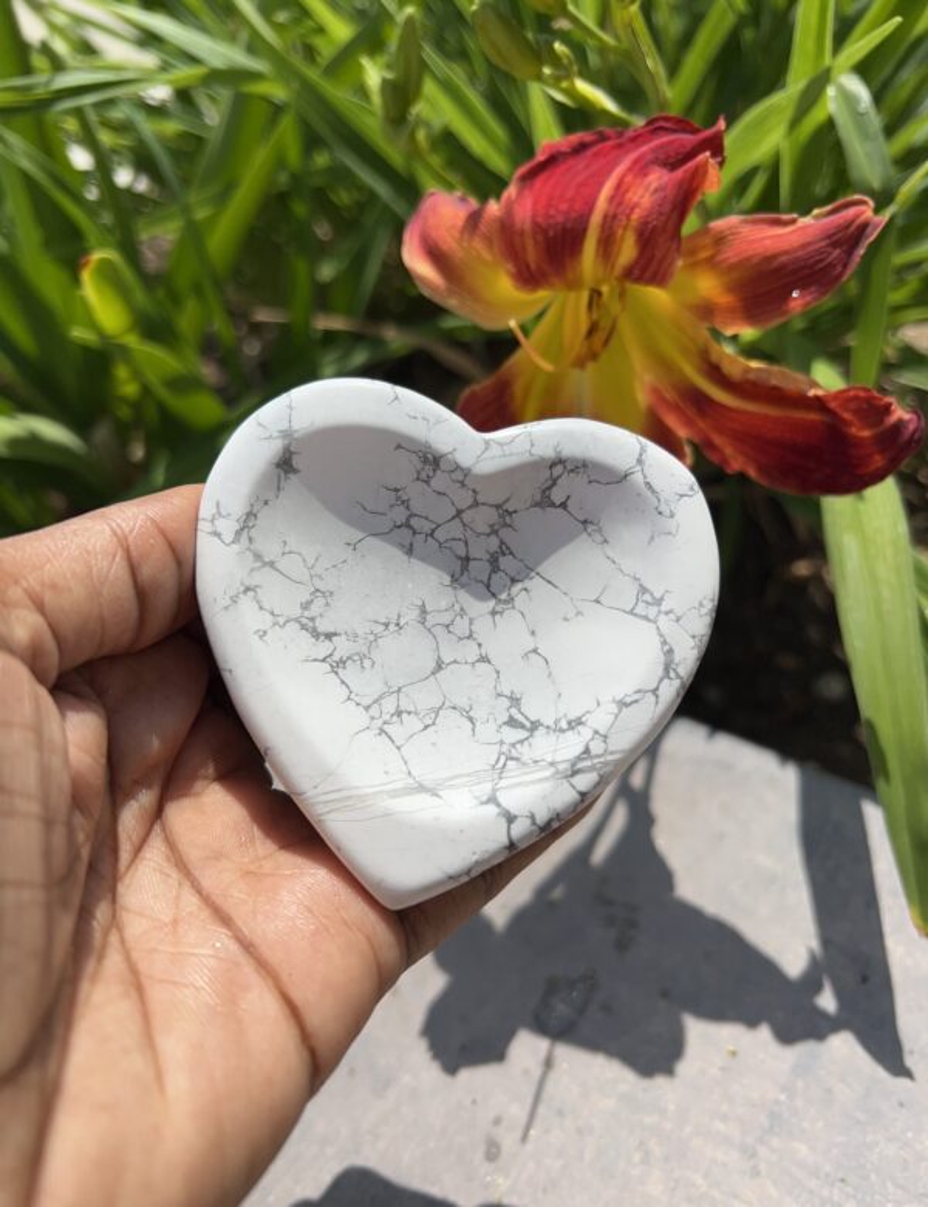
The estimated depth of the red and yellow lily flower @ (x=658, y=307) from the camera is 14.9 in.
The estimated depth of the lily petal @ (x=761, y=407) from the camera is 14.2 in.
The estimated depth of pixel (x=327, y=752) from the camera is 14.1 in.
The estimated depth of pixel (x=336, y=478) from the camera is 14.4 in.
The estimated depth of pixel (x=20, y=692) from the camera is 12.9 in.
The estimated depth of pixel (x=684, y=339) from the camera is 14.8 in.
